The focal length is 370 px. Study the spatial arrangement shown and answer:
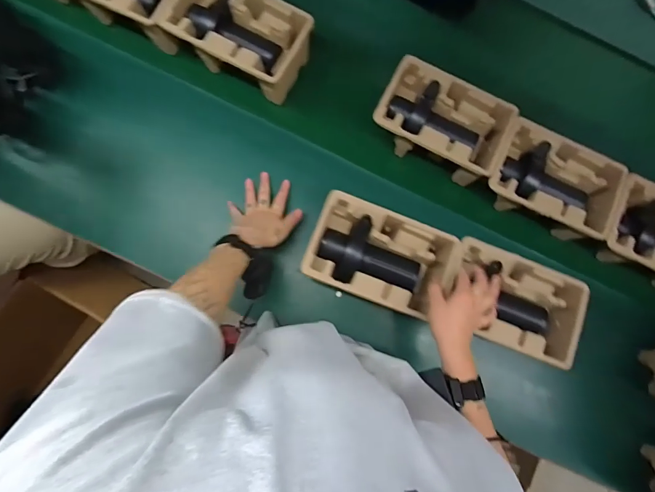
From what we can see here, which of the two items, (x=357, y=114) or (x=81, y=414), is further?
(x=357, y=114)

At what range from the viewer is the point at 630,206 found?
628mm

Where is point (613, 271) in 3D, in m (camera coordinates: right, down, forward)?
(0.556, 0.049, 0.674)

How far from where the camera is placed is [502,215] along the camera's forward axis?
738mm

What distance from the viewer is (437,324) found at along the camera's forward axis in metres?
0.52

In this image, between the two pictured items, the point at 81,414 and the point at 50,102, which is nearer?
the point at 81,414

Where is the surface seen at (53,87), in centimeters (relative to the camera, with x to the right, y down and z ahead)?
(-48.0, -28.2, 71.3)

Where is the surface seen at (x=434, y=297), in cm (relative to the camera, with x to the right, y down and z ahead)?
(16.1, 7.6, 53.9)

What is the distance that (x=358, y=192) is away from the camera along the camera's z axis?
801mm

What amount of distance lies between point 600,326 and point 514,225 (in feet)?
0.86

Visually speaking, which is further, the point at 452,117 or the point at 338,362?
the point at 452,117

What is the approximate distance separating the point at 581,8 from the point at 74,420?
1.19 metres

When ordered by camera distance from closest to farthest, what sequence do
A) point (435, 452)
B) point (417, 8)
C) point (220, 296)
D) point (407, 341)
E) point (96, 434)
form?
point (96, 434), point (435, 452), point (220, 296), point (407, 341), point (417, 8)

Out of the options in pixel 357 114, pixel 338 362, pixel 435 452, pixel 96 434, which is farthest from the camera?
pixel 357 114

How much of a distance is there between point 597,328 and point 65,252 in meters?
1.21

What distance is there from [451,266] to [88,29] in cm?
95.9

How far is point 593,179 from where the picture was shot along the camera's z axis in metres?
0.62

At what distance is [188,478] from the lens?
18.2 centimetres

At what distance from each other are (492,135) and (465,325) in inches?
14.46

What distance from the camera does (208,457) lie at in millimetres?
194

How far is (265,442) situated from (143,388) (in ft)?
0.30

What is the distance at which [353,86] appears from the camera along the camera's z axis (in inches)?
34.29

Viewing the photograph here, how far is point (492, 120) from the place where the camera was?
63.0cm
